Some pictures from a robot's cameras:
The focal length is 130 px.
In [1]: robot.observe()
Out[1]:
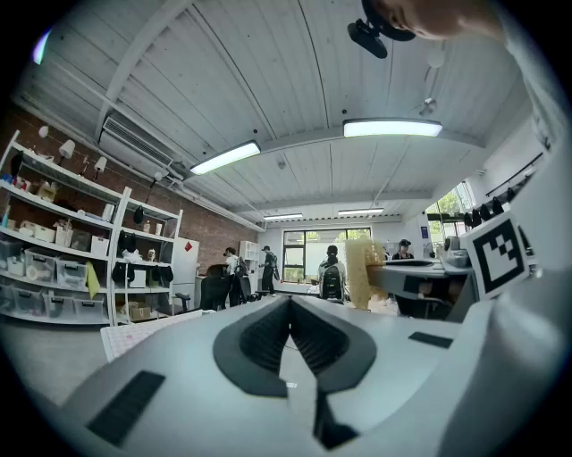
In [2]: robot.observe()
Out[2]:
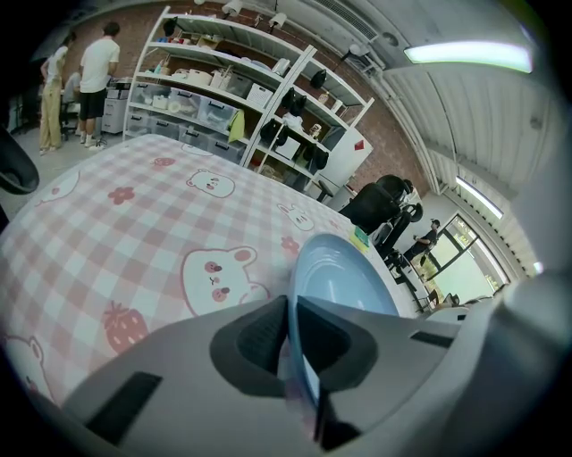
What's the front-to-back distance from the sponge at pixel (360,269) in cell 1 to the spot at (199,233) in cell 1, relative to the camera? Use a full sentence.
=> The spot at (199,233) in cell 1 is more remote from the camera than the sponge at pixel (360,269) in cell 1 by 2.93 metres.
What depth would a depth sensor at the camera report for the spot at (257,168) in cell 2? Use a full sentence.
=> The spot at (257,168) in cell 2 has a depth from the camera of 1.88 metres.
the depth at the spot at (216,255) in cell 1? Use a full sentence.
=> The z-distance from the camera to the spot at (216,255) in cell 1 is 3.54 metres.
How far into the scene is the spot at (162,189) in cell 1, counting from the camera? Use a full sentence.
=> The camera is separated from the spot at (162,189) in cell 1 by 2.15 metres.
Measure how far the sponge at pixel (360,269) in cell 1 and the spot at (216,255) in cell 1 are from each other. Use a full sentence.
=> As the crow flies, the sponge at pixel (360,269) in cell 1 to the spot at (216,255) in cell 1 is 4.03 metres.
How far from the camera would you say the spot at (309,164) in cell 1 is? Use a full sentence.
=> The distance between the lens and the spot at (309,164) in cell 1 is 2.19 metres.
